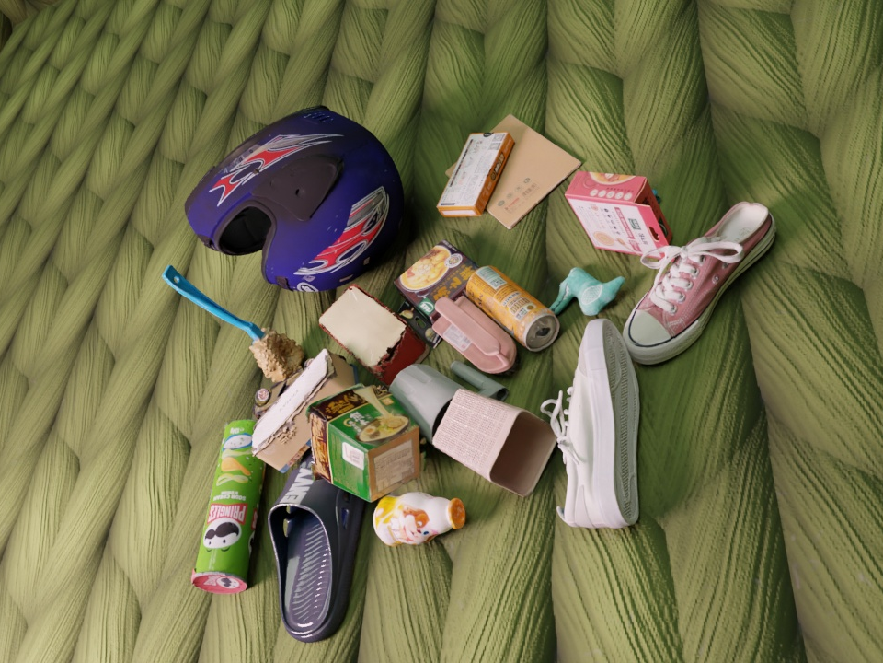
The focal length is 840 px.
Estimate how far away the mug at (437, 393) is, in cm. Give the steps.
Edges: (426, 441), (505, 389)
Actual span across the line of sight ≈ 12.2 cm
Span in the image = √((505 - 426)² + (441 - 389)²) = 95 px
Distance = focal length × actual span / span in the image = 840 × 12.2 / 95 = 107.9 cm
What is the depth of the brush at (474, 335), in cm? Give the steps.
Edges: (436, 302), (512, 368)
Actual span across the line of sight ≈ 13.4 cm
Span in the image = √((512 - 436)² + (368 - 302)²) = 101 px
Distance = focal length × actual span / span in the image = 840 × 13.4 / 101 = 111.4 cm
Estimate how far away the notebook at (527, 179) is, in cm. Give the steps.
Edges: (556, 144), (488, 212)
Actual span across the line of sight ≈ 15.0 cm
Span in the image = √((556 - 488)² + (212 - 144)²) = 96 px
Distance = focal length × actual span / span in the image = 840 × 15.0 / 96 = 131.2 cm
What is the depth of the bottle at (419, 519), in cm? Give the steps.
Edges: (373, 525), (465, 508)
Actual span across the line of sight ≈ 11.2 cm
Span in the image = √((465 - 373)² + (525 - 508)²) = 94 px
Distance = focal length × actual span / span in the image = 840 × 11.2 / 94 = 100.1 cm
